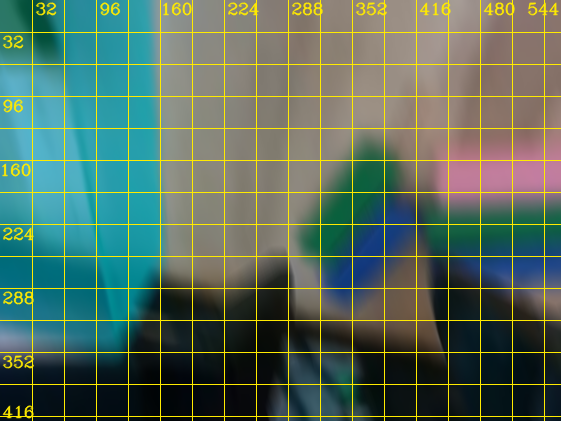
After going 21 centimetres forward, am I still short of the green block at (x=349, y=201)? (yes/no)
no
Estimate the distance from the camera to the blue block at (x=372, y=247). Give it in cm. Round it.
22
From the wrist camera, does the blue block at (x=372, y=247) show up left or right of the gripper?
right
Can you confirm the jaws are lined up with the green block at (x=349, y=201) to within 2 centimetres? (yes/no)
yes
